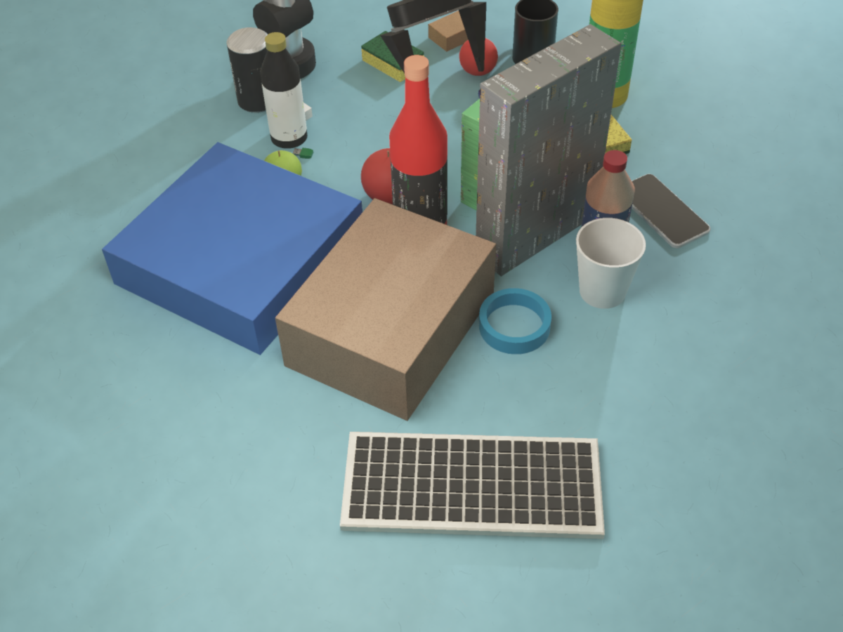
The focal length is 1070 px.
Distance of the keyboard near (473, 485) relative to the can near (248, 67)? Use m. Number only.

0.78

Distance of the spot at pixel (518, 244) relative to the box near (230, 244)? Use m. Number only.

0.39

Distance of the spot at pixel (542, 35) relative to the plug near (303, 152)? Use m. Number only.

0.44

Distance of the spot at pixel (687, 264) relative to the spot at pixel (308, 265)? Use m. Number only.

0.53

